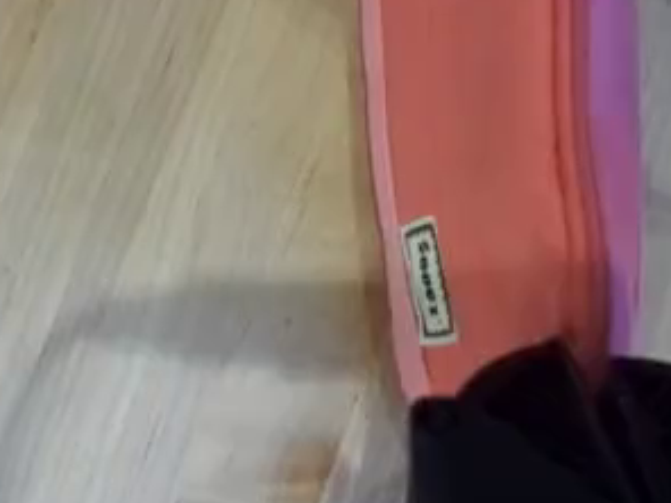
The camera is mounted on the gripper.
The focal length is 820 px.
- How far apart are the spot at pixel [80, 465] and the spot at pixel [230, 438] in real space, point to point?
[A] 1.0 inches
[B] 0.5 inches
[C] 0.3 inches
[D] 2.0 inches
- D
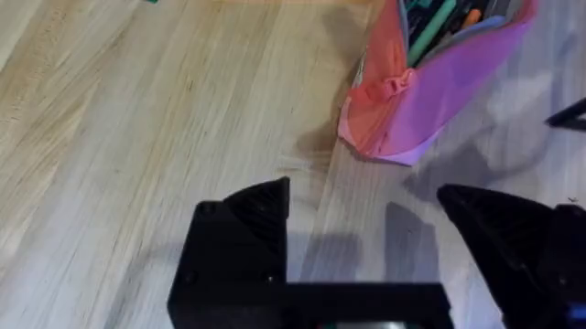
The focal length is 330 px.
- How far apart are the spot at pixel [430, 194] and the spot at pixel [325, 111] in real space, point to point?
[A] 4.8 inches
[B] 6.8 inches
- A
